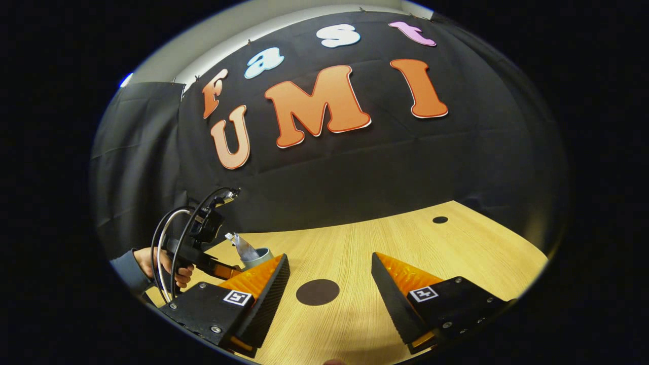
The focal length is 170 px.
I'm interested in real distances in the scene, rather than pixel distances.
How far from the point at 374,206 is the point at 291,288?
1.420 ft

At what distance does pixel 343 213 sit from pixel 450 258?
1.470 feet

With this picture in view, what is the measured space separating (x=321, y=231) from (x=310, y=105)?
557mm

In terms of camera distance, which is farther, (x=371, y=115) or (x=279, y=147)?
(x=279, y=147)

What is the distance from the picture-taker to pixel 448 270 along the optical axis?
201 millimetres

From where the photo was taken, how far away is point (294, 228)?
71.6 centimetres

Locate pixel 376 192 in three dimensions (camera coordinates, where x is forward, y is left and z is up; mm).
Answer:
(571, -185, -21)

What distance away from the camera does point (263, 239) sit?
2.227 feet

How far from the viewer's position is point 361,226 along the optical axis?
576 mm

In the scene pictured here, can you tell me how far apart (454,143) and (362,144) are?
1.144 feet

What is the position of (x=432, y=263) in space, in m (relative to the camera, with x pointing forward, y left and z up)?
(0.245, -0.219, -0.178)

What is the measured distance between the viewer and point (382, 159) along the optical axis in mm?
526

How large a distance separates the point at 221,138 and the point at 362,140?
0.691 m

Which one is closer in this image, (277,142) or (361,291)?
(361,291)

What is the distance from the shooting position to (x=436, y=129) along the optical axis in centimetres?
43.0

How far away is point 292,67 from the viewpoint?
48.7 centimetres

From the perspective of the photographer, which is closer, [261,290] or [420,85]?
[261,290]

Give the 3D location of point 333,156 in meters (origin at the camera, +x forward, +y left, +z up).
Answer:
(0.570, -0.026, 0.123)

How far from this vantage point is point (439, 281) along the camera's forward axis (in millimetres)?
74

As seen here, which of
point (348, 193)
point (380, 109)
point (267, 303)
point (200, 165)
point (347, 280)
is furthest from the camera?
point (200, 165)

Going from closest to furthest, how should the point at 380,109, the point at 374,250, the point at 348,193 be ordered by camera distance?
the point at 374,250 < the point at 380,109 < the point at 348,193

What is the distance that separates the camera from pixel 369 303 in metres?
0.200

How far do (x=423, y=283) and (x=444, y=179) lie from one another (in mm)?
555
